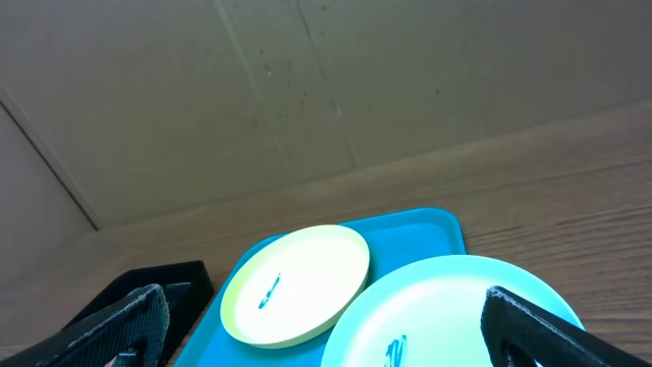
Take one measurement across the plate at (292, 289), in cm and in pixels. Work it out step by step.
Real span ≈ 18.1 cm
Edge pixels: (226, 330), (367, 245)
Apparent span = √((367 − 226)² + (330 − 245)²) = 165 px
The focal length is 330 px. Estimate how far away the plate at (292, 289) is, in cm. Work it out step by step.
Distance = focal length × real span ÷ apparent span = 330 × 18.1 ÷ 165 = 36.2 cm
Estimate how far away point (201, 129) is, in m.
0.699
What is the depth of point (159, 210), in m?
0.849
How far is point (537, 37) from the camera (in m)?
0.473
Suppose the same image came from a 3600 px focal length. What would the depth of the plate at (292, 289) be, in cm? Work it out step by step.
Distance = focal length × real span ÷ apparent span = 3600 × 18.1 ÷ 165 = 394.9 cm
